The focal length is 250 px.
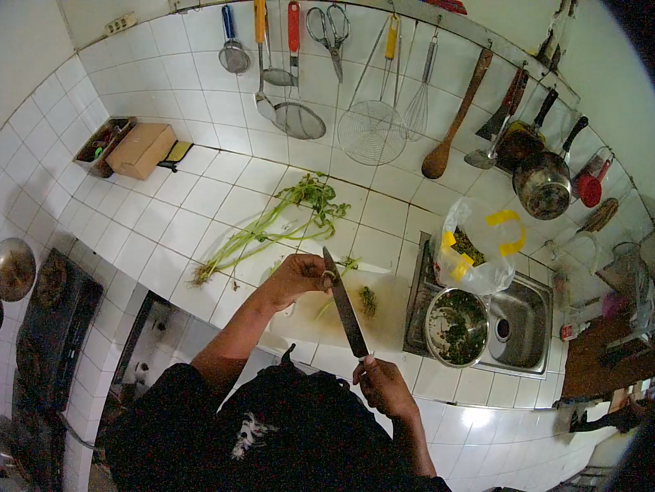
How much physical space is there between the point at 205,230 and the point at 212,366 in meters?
0.500

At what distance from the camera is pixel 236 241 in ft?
2.449

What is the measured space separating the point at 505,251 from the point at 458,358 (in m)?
0.343

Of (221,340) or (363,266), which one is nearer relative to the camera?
(221,340)

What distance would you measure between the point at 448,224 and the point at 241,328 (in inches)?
19.80

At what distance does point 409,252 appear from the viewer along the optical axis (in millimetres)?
789

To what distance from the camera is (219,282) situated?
2.273ft

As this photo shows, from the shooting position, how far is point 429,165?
0.678m

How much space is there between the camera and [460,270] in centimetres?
55.0

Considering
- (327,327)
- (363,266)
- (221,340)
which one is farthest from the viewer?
(363,266)

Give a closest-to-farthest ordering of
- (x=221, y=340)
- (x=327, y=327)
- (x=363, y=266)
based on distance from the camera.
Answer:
1. (x=221, y=340)
2. (x=327, y=327)
3. (x=363, y=266)

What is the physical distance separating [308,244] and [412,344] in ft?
1.428

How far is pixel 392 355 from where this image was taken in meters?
0.659

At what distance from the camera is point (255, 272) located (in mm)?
723

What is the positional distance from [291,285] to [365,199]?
535 millimetres

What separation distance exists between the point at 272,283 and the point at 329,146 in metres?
0.521

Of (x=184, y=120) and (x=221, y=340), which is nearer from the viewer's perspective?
(x=221, y=340)

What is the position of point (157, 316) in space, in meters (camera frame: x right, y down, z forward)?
(-0.995, 0.427, 1.215)

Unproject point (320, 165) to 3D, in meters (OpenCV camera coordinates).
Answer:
(-0.022, -0.284, 0.866)

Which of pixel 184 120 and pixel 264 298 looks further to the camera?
pixel 184 120

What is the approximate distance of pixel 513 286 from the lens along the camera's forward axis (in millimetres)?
895

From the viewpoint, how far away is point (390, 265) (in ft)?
2.504

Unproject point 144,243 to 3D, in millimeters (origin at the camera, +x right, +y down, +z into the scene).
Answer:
(-634, -9, 715)
